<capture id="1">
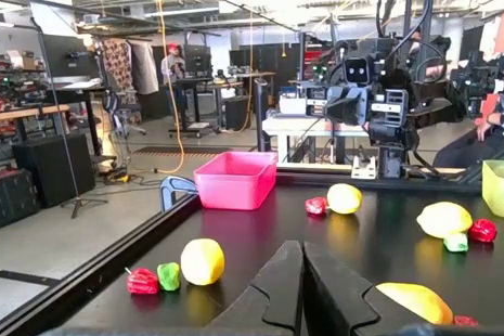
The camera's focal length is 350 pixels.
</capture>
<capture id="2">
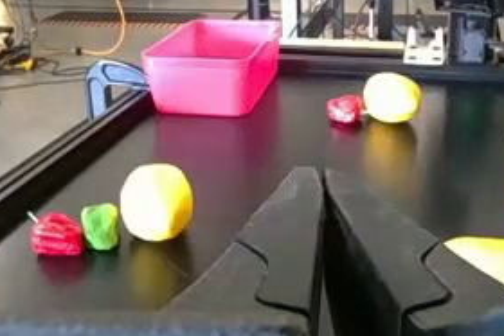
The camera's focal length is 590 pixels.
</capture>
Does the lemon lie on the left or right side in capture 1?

right

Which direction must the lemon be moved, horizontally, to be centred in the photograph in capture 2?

left

